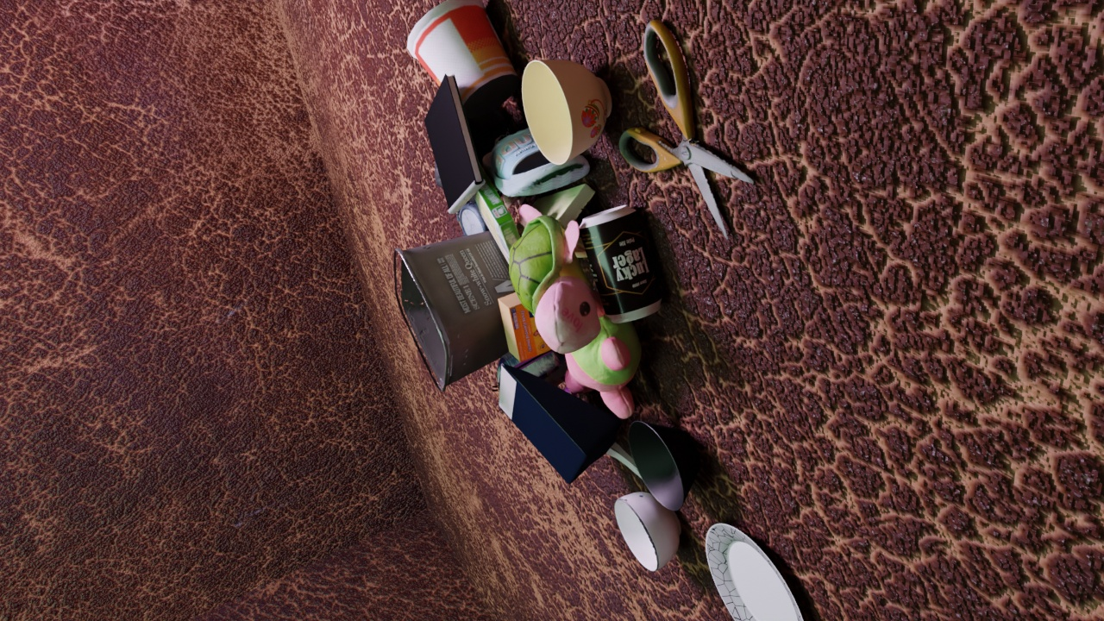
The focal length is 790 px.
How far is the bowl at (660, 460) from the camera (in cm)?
102.7
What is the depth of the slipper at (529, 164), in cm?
106.1
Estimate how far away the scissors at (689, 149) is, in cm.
78.9
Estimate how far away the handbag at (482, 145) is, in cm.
123.6
